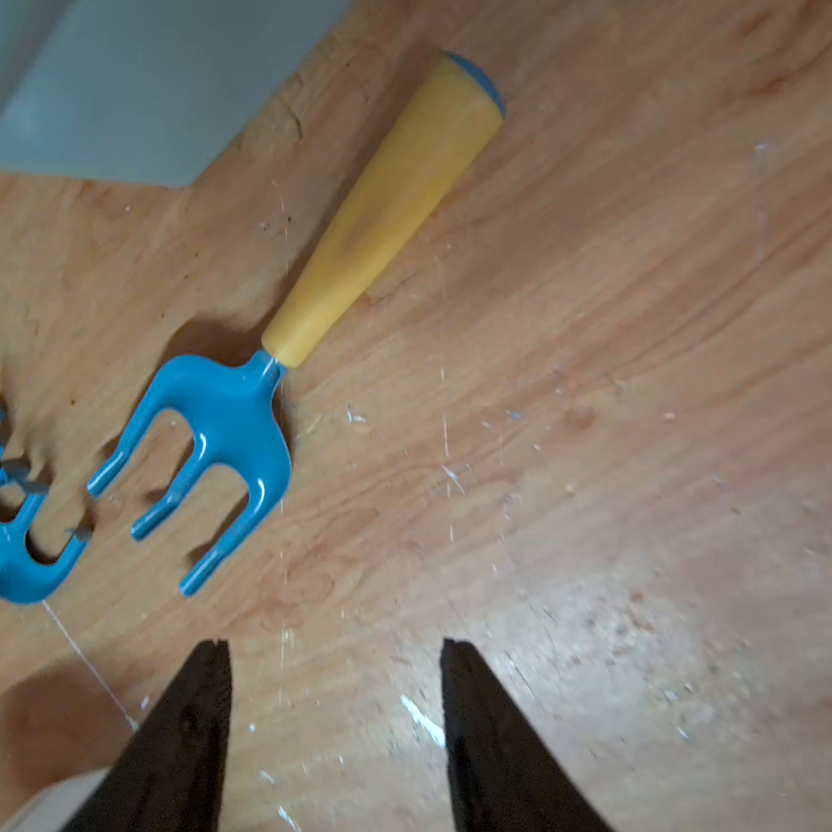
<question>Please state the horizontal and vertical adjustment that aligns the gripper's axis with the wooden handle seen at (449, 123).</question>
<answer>I'd say 2.8 cm right and 9.6 cm up.</answer>
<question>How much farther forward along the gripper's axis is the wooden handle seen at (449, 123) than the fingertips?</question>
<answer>Looks like 9.1 cm.</answer>
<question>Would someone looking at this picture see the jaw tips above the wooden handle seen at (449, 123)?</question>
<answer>No.</answer>
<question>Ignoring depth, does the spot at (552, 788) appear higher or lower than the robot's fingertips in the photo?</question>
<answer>In the photo, the spot at (552, 788) appears lower than the robot's fingertips.</answer>
